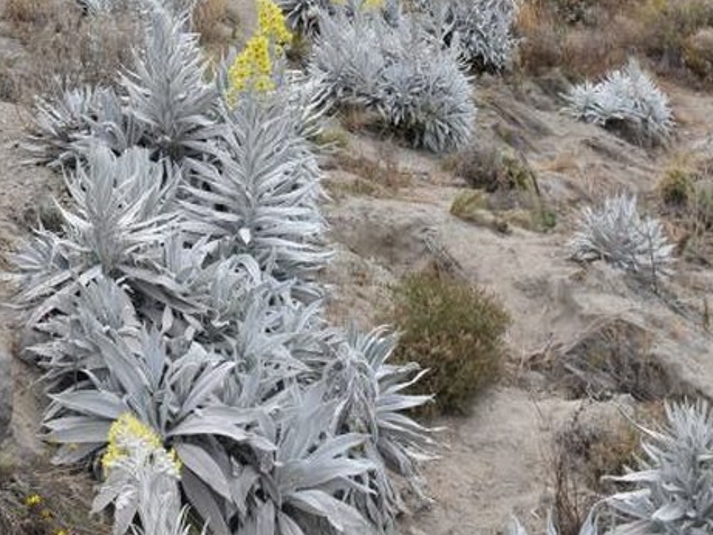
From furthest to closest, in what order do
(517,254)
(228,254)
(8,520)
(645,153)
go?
(645,153) > (517,254) > (228,254) > (8,520)

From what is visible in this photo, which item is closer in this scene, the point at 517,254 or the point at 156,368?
the point at 156,368

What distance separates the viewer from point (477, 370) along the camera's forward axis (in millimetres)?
4866

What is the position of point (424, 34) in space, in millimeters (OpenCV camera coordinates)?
(512, -1749, 7711)

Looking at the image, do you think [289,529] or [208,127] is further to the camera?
[208,127]

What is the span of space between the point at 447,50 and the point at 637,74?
227 centimetres

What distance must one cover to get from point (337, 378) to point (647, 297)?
2593 millimetres

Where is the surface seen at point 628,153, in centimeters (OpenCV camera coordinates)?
(230, -96, 874)

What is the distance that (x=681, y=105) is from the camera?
10273 mm

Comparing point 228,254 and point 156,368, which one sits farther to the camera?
point 228,254

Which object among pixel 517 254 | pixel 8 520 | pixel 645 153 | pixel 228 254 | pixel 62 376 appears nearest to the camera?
pixel 8 520

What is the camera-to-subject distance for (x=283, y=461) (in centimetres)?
370

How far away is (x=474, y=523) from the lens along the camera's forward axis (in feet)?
13.8

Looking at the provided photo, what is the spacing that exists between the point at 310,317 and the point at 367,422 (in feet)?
1.75

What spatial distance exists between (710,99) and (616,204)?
491 cm

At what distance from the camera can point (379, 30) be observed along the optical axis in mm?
7891

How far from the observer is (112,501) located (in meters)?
3.48

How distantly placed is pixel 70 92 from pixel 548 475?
313 centimetres

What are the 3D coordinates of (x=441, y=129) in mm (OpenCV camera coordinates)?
(621, -1012, 7526)

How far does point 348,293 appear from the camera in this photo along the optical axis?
5292mm

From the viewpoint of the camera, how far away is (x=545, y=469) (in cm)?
450

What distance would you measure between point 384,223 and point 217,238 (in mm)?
1537

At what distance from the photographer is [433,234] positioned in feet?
19.8
